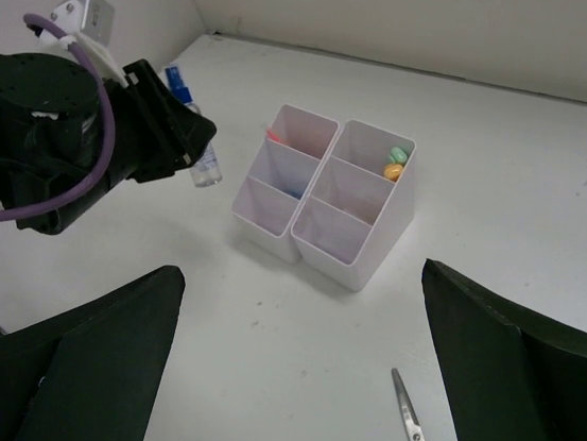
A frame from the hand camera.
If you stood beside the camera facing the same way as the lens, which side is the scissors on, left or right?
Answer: Right
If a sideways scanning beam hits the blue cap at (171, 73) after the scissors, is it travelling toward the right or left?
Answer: Left
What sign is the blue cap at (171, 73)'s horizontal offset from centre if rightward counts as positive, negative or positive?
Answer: Negative
